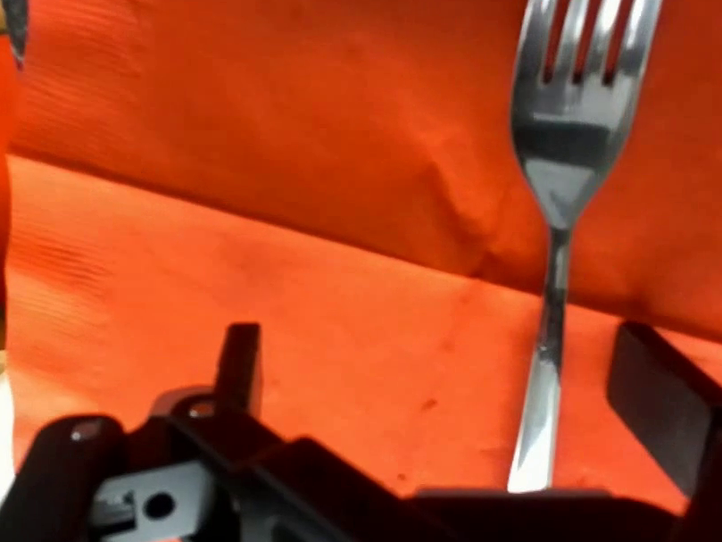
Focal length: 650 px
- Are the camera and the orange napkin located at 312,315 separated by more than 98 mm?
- yes
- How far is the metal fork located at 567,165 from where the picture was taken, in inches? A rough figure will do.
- approximately 6 in
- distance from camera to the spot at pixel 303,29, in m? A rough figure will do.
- approximately 0.15 m
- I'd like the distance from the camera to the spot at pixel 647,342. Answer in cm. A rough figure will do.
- approximately 15 cm
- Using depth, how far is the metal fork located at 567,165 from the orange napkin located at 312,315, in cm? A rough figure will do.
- approximately 7 cm
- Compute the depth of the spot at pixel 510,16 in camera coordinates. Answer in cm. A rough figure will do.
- approximately 14 cm
